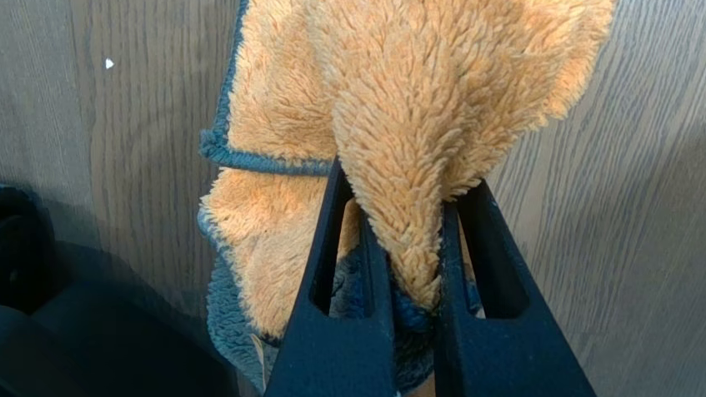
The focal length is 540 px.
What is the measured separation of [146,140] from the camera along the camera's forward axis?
0.465m

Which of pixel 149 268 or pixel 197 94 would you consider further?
pixel 149 268

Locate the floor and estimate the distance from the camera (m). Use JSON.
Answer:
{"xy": [698, 119], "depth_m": 0.411}

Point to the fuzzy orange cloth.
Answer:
[423, 18]

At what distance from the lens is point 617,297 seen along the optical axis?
0.490 m

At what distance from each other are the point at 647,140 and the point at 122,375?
475mm

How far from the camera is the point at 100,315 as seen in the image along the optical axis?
0.500 meters

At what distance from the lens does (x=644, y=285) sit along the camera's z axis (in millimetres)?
482

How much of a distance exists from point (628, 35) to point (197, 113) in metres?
0.343

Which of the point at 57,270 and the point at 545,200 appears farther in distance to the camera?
the point at 57,270

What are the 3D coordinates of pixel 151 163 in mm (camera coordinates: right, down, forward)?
(-179, -31, 476)

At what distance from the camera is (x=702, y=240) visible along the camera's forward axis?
1.503 feet

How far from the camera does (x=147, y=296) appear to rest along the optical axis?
21.43 inches

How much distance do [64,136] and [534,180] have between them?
40.7 centimetres

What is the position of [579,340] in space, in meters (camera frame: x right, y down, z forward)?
(0.216, 0.136, 0.515)

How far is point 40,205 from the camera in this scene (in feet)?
1.663

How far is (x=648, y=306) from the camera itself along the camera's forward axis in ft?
1.615

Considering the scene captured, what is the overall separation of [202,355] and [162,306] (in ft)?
0.211
